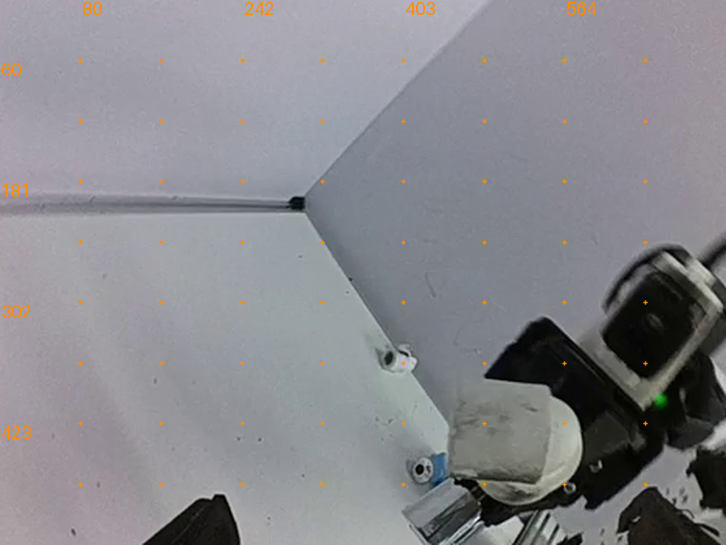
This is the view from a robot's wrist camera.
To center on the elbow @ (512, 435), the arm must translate right.
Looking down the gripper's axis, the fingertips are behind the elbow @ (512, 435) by five centimetres.
